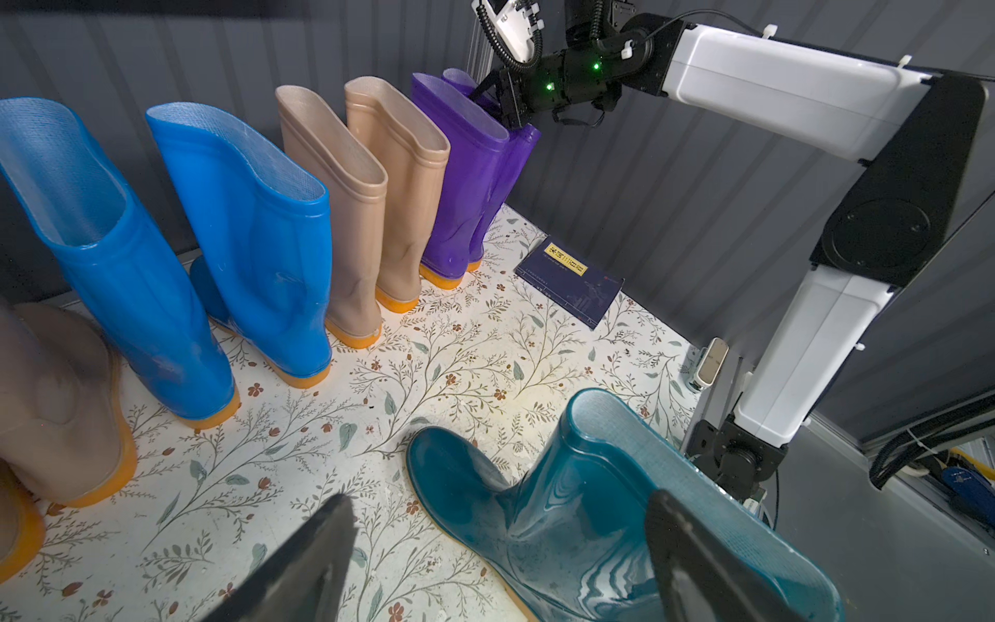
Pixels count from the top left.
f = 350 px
Operator: The glossy purple rubber boot seen at (478, 137) vs. the corner beige boot seen at (323, 147): which is farther from the gripper fingertips?
Robot: The glossy purple rubber boot
Operator: Compared with the wall-side beige boot seen at (88, 471), is the corner beige boot seen at (323, 147) on the right or the left in the picture?
Robot: Right
Operator: From the camera's view, is the gripper positioned to the right of the blue boot seen at (253, 199)? Yes or no?
Robot: Yes
Operator: In comparison to the blue boot seen at (253, 199), how is the glossy purple rubber boot seen at (478, 137) placed relative to the camera: closer or farther?
Robot: Farther
Operator: Which way, up or down in the image, would the blue boot seen at (253, 199) have to slide to end up at the wall-side beige boot seen at (88, 471)?
Robot: Down
